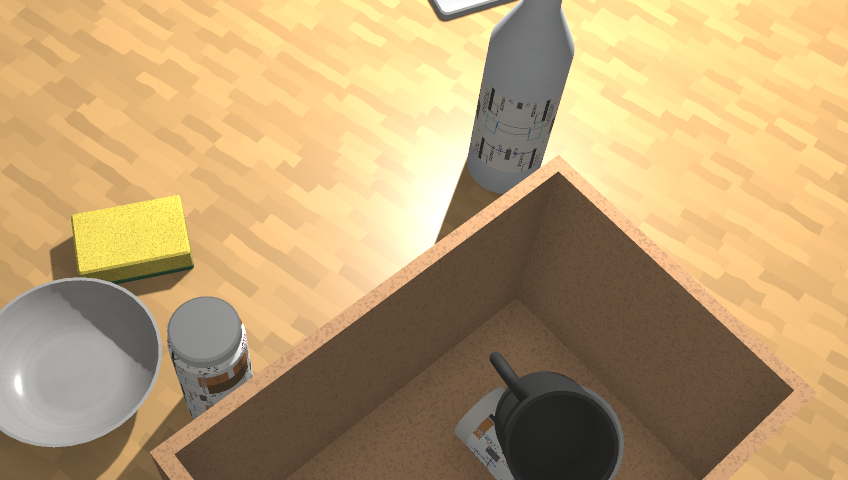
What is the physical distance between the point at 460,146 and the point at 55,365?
45.2 cm

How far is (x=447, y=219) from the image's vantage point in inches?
41.11

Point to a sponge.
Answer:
(132,241)

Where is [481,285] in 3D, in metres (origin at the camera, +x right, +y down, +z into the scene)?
(0.049, 0.039, 0.891)

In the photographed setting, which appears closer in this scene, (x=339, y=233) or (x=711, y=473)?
(x=711, y=473)

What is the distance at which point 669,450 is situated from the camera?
93.4cm

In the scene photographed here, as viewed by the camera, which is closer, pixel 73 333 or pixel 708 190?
pixel 73 333

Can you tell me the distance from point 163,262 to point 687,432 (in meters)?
0.495

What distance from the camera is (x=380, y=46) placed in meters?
1.151

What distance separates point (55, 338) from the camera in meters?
0.945

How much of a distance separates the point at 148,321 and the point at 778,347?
0.590m

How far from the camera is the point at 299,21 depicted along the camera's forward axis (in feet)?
3.808

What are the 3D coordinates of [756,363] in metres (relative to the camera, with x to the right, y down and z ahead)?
(0.240, 0.089, 0.752)

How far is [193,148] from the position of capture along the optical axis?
1065 mm

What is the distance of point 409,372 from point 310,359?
211 millimetres

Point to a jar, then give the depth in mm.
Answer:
(208, 351), 794 mm

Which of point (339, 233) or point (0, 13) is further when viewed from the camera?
point (0, 13)

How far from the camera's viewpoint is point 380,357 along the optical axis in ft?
2.749

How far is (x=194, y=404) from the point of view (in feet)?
2.860
